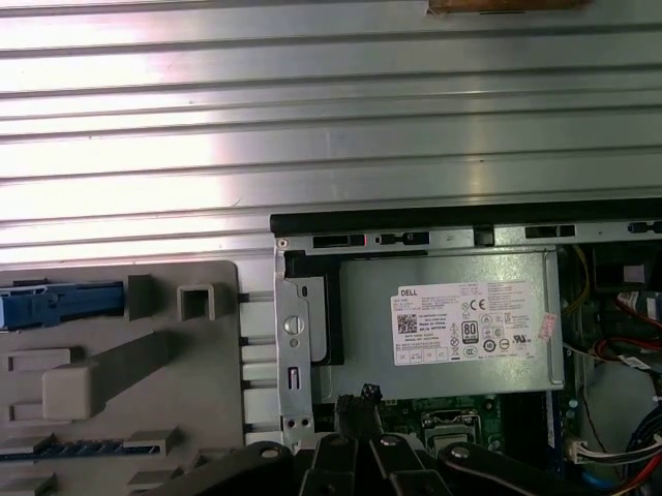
How far does the white sticker seen at column 470, row 320 lie from the point of view of this shot? Reply in plain English.
=> Looking through the camera, the white sticker seen at column 470, row 320 is about 22.0 cm away.
Is the white sticker seen at column 470, row 320's width under 9 cm?
=> yes
Give the true size of the white sticker seen at column 470, row 320 along its longest axis. Reply in plain English.
=> The span of the white sticker seen at column 470, row 320 along its longest direction is 7.6 cm.
